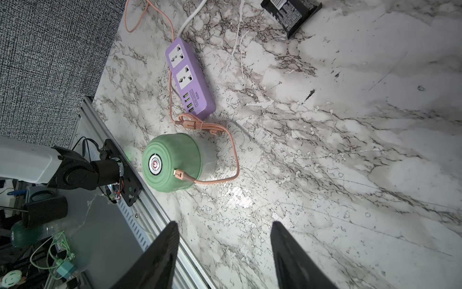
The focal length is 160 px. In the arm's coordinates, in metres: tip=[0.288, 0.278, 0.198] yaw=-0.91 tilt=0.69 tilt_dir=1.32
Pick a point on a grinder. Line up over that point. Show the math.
Grinder: pixel (175, 162)
Going straight down, the gripper lands at: (277, 180)
Offset right in the image: about -0.119 m
Offset up in the image: about 0.029 m
Image right, in the arm's axes = (cos(yaw), sin(yaw)) = (cos(-0.91), sin(-0.91)) = (0.614, -0.790)
Image up, in the arm's axes = (-sin(yaw), cos(yaw)) = (0.790, 0.614)
Move = offset right * image right + offset up * image up = -0.119 * (0.614, -0.790) + 0.029 * (0.790, 0.614) = (-0.050, 0.112) m
New position = tip + move = (0.288, 0.278) + (-0.050, 0.112) = (0.238, 0.390) m
Length of the move = sqrt((-0.050)^2 + 0.112^2) = 0.123 m
Already lined up (within 0.02 m)? 0.123 >= 0.02, so no
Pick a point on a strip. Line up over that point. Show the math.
Strip: pixel (190, 80)
Going straight down, the gripper lands at: (277, 180)
Offset right in the image: about -0.159 m
Offset up in the image: about 0.173 m
Image right, in the arm's axes = (cos(yaw), sin(yaw)) = (cos(-0.91), sin(-0.91)) = (0.614, -0.790)
Image up, in the arm's axes = (-sin(yaw), cos(yaw)) = (0.790, 0.614)
Move = offset right * image right + offset up * image up = -0.159 * (0.614, -0.790) + 0.173 * (0.790, 0.614) = (0.039, 0.232) m
New position = tip + move = (0.288, 0.278) + (0.039, 0.232) = (0.327, 0.510) m
Length of the move = sqrt(0.039^2 + 0.232^2) = 0.235 m
Already lined up (within 0.02 m)? 0.235 >= 0.02, so no
